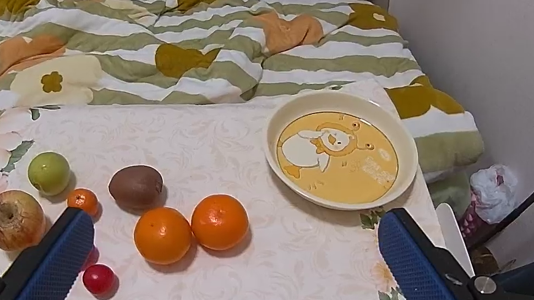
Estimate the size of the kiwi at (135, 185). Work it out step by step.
Actual span ≈ 5.0 cm
Edges: (135, 165), (135, 210)
Span in pixels = 210 - 165 = 45 px
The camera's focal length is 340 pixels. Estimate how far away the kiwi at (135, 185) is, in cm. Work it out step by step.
Distance = focal length * actual span / span in pixels = 340 * 5.0 / 45 = 37.8 cm
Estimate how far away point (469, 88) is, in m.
0.852
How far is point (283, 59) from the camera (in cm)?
95.7
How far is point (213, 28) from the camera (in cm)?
106.3
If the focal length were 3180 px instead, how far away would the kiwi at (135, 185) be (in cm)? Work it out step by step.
Distance = focal length * actual span / span in pixels = 3180 * 5.0 / 45 = 353.3 cm
